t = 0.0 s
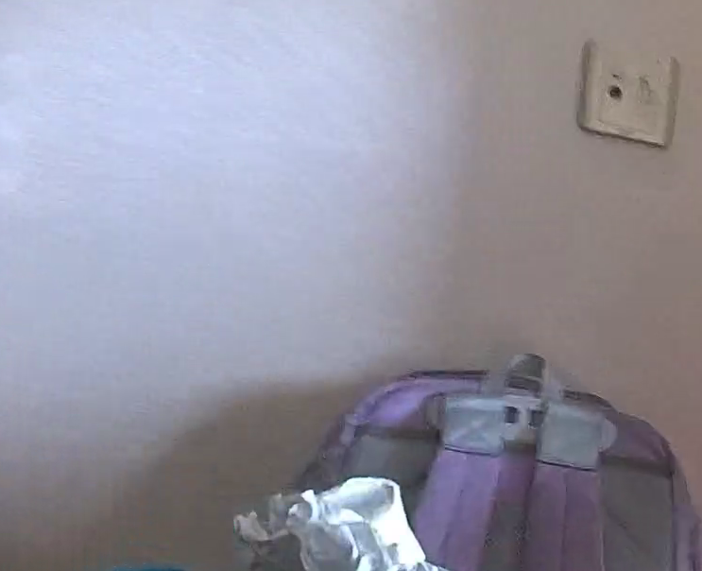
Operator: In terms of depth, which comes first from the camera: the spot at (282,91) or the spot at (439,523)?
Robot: The spot at (439,523)
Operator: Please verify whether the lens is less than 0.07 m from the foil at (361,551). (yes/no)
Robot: No
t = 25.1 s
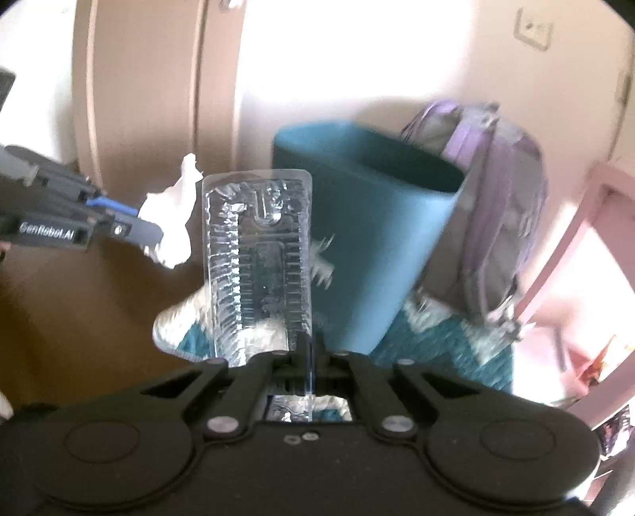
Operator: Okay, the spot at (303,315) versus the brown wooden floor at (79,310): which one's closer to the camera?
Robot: The spot at (303,315)
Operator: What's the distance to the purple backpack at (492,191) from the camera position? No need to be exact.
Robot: About 0.48 m
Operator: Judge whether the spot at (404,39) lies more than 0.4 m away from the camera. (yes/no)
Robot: Yes
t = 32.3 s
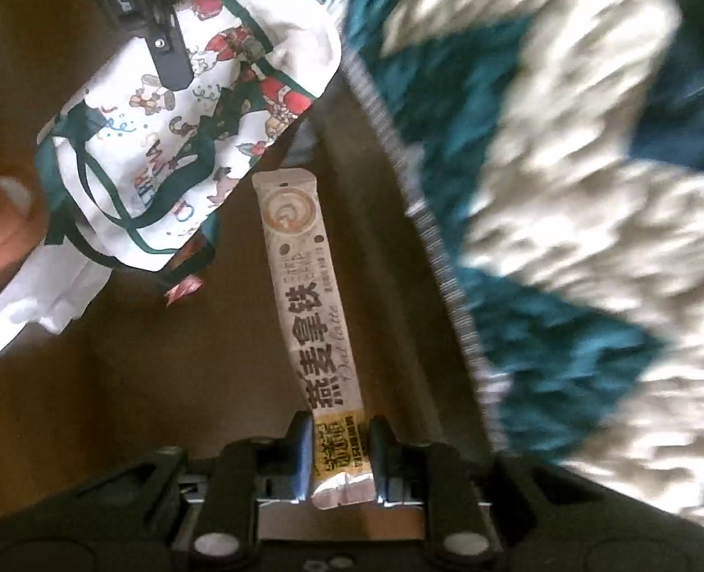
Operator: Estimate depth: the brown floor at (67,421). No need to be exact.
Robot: About 0.33 m
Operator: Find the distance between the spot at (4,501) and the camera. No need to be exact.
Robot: About 0.27 m
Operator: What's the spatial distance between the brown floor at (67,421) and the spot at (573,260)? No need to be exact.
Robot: About 0.44 m
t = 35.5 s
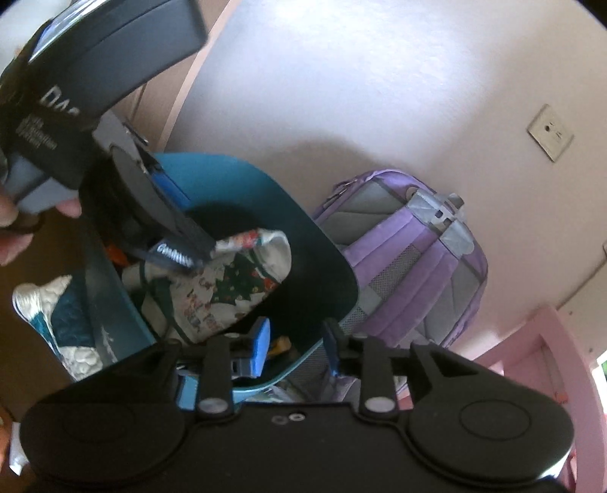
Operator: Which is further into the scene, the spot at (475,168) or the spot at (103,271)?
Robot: The spot at (475,168)
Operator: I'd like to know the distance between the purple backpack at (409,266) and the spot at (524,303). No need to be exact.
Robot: About 0.31 m
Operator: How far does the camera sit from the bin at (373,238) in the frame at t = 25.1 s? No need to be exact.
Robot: About 0.29 m
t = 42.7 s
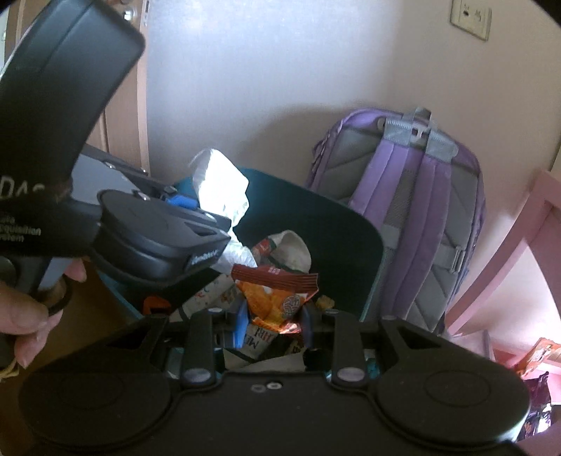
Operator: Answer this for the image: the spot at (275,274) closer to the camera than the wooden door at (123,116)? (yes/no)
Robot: Yes
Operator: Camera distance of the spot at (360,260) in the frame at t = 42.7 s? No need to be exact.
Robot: About 0.28 m
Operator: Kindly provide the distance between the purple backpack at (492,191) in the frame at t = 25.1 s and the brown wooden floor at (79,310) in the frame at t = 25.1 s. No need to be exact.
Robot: About 1.30 m
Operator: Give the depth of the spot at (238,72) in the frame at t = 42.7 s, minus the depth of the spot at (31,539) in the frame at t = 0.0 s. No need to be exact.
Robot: -0.23 m
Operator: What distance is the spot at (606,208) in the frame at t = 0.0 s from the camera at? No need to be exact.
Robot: About 0.59 m
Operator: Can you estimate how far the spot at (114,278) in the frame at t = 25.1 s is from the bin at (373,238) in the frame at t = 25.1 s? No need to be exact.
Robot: About 1.11 m
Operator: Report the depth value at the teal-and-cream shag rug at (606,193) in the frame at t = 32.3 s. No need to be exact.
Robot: About 0.18 m
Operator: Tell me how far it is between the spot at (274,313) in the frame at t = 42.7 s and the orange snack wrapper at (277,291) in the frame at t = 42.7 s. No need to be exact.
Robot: About 0.01 m
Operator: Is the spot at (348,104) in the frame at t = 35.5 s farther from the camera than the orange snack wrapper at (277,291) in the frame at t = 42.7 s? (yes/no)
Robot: Yes
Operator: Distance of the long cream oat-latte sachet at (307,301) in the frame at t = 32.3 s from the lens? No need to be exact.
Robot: About 0.14 m
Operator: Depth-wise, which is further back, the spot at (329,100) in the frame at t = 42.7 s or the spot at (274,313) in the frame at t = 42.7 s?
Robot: The spot at (329,100) in the frame at t = 42.7 s
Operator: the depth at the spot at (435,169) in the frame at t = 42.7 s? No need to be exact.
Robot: About 0.36 m
